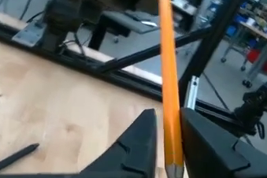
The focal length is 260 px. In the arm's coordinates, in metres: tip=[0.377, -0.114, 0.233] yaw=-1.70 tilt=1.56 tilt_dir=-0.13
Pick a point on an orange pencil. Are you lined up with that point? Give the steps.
Orange pencil: pixel (167, 86)
Going straight down, the gripper lands at: (164, 116)
Error right in the image ≈ -0.003 m
Error up in the image ≈ 0.008 m
Image right, in the arm's axes = (cos(yaw), sin(yaw)) = (cos(-1.70), sin(-1.70)) = (-0.129, -0.992)
Image up, in the arm's axes = (-sin(yaw), cos(yaw)) = (0.992, -0.129)
Move = error right × image right + error up × image up = -0.003 × (-0.129, -0.992) + 0.008 × (0.992, -0.129) = (0.008, 0.002) m
Target = tip + move = (0.377, -0.114) + (0.008, 0.002) = (0.385, -0.112) m
Distance to move = √(0.008² + 0.002²) = 0.008 m
Lined up (within 0.02 m)? 0.008 < 0.02, so yes
